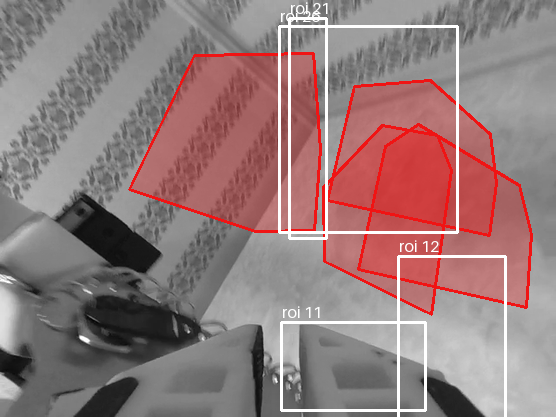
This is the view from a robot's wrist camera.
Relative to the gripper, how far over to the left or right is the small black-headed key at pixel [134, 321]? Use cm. Left by 5.7 cm.
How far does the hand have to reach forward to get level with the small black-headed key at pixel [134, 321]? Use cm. 3.3 cm.
